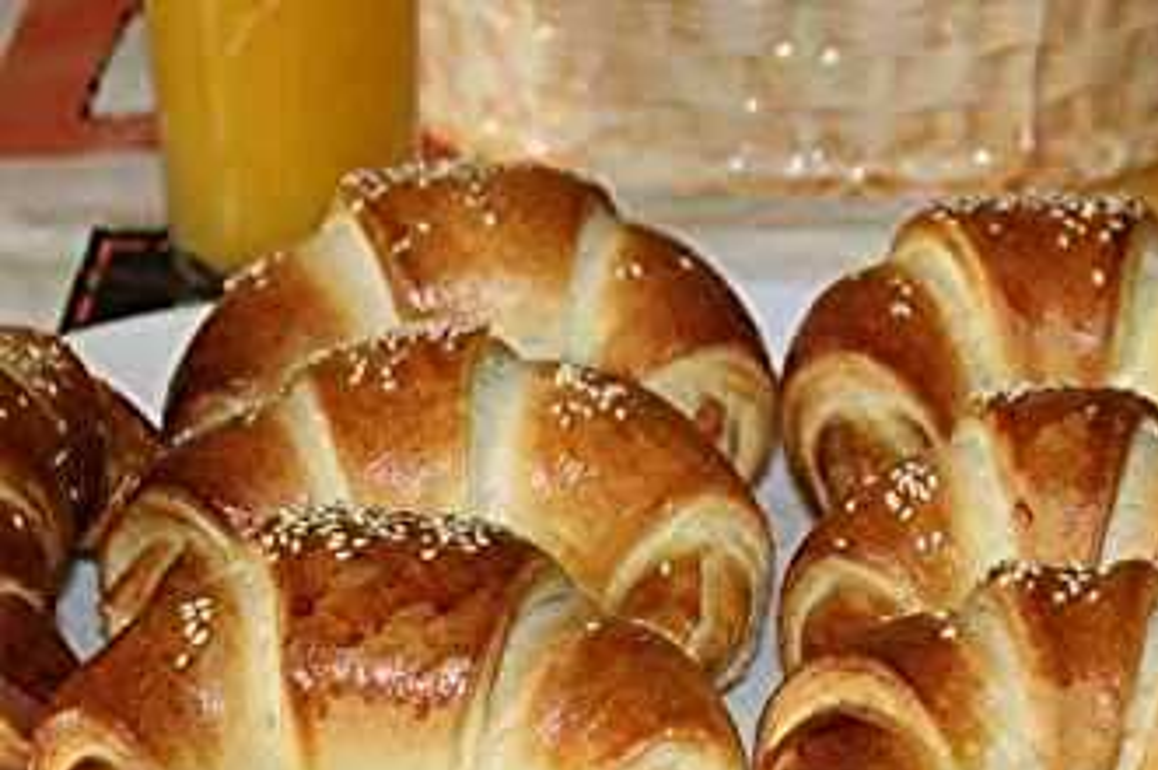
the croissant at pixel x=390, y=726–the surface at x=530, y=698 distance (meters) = 0.025
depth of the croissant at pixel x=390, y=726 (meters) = 0.883
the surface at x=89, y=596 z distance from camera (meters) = 0.991
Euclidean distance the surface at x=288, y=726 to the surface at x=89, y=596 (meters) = 0.121
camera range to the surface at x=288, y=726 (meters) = 0.884
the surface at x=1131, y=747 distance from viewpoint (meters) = 0.885
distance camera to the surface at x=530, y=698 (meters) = 0.888
